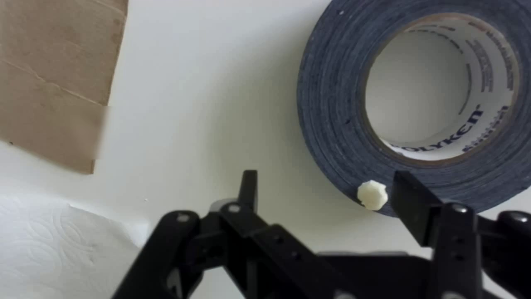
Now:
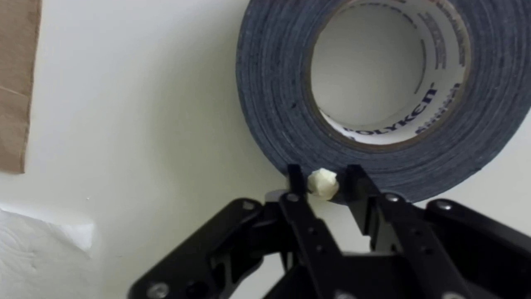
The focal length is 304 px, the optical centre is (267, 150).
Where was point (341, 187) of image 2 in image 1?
[389, 198]
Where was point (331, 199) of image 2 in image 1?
[378, 210]
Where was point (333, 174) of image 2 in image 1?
[382, 186]
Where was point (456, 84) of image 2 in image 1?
[504, 107]
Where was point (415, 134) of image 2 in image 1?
[463, 152]
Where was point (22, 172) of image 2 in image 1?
[91, 172]
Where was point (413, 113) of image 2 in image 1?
[458, 133]
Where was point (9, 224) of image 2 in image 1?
[75, 219]
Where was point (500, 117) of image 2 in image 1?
out of view
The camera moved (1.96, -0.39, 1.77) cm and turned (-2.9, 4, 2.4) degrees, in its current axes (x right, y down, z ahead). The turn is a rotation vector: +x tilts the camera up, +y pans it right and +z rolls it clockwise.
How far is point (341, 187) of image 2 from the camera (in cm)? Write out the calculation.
Same point in image 1: (389, 198)
Lens distortion: small
With the camera's turn undone = (389, 198) rotated by (2.9, -4, -2.4) degrees = (366, 177)
Disparity in x = 366 - 341 = 25 px
Pixels from centre = 366 - 267 = 99 px
Depth = (focal length * move right - pixels from centre * move ahead) / disparity = (304 * 1.96 - 99 * 1.77) / 25 = (595.84 - 175.23) / 25 = 420.61 / 25 = 16.8 cm
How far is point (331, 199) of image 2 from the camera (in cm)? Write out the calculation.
Same point in image 1: (378, 210)
Lens distortion: small
With the camera's turn undone = (378, 210) rotated by (2.9, -4, -2.4) degrees = (356, 189)
Disparity in x = 356 - 331 = 25 px
Pixels from centre = 356 - 267 = 89 px
Depth = (focal length * move right - pixels from centre * move ahead) / disparity = (304 * 1.96 - 89 * 1.77) / 25 = (595.84 - 157.53) / 25 = 438.31 / 25 = 17.5 cm
